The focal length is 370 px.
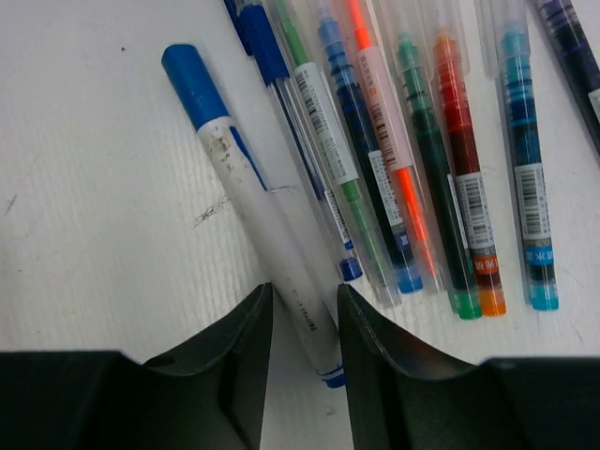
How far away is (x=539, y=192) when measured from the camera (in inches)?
5.71

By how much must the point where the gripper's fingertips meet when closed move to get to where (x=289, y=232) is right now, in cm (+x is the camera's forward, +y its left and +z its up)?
(-0.2, 0.6, 1.7)

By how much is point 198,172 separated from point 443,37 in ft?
0.368

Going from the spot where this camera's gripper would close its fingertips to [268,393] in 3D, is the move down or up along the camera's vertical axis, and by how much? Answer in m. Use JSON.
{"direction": "down", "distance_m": 0.050}

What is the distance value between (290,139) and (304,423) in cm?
11.7

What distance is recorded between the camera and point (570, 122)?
0.495ft

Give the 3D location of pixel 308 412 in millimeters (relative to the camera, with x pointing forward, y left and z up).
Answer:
(153, -1, -76)

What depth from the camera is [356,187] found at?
14.6 centimetres

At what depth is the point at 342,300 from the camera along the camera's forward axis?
124mm

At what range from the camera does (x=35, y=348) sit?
151mm

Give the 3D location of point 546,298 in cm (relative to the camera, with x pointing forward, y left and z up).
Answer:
(14.9, -9.7, -2.8)

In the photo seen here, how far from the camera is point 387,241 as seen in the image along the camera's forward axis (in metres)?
0.148

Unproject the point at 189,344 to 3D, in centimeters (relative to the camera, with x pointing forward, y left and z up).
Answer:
(8.6, 2.7, -2.7)

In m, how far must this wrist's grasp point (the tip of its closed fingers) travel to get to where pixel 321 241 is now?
0.015

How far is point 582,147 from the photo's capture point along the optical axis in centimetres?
15.1

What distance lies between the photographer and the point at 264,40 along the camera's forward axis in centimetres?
14.1

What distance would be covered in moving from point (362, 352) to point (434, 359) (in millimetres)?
16

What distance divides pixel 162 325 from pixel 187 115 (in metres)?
0.086

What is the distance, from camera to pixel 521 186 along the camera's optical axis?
148 mm

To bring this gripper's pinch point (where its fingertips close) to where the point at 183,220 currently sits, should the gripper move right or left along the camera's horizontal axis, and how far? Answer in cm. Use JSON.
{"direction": "left", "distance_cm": 4.9}

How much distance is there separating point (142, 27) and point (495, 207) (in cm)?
16.1
